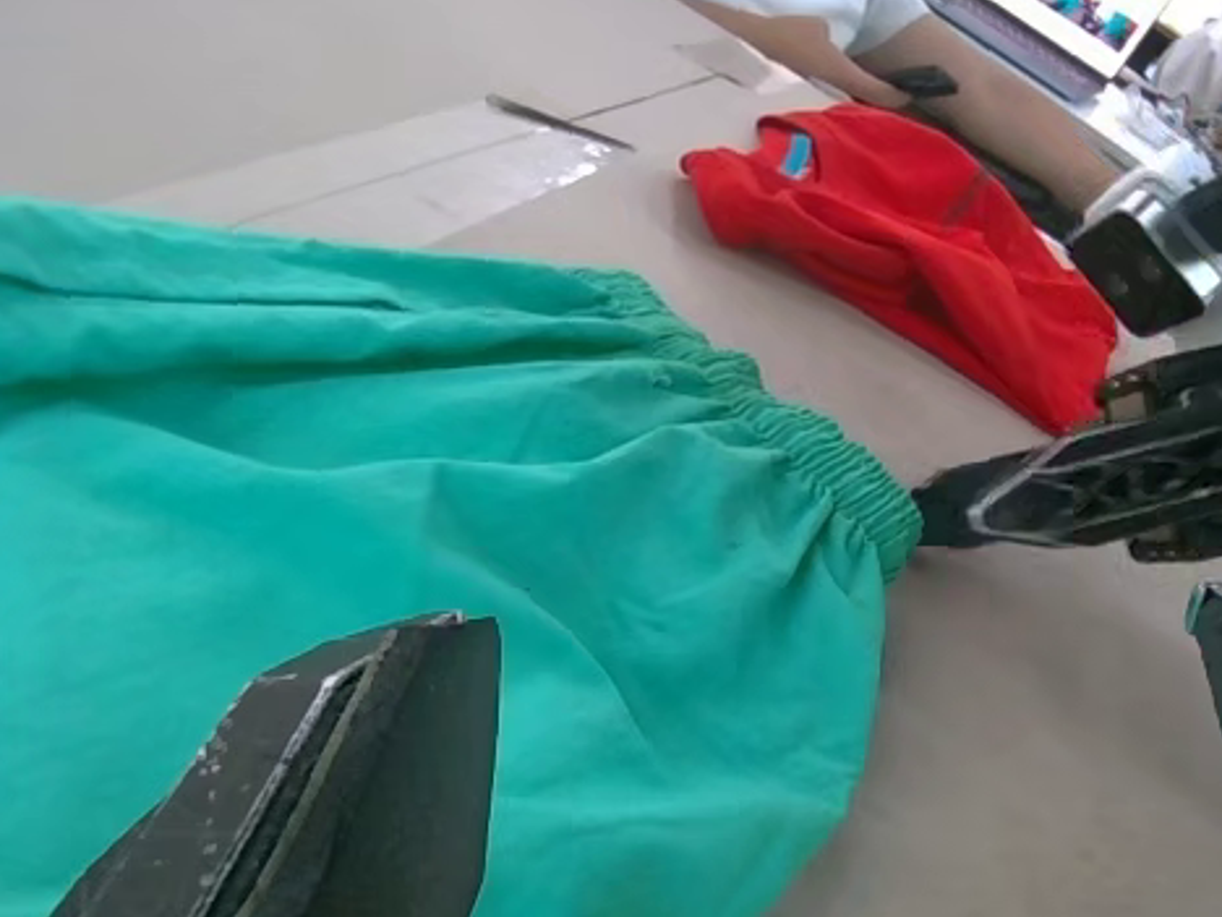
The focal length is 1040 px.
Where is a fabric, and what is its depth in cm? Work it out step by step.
Position in the image: (1037, 340)
Edge pixels: (758, 144), (1110, 349)
Size in the image = sqrt((1110 - 758)^2 + (349 - 144)^2) = 407 px
Physical size: about 20.8 cm
Distance from the camera = focal length * physical size / size in the image = 1040 * 20.8 / 407 = 53.1 cm
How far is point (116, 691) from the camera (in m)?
0.163
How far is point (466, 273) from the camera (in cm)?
28.0
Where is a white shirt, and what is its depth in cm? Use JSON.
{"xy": [862, 1], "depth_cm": 94.9}
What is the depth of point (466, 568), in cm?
20.6
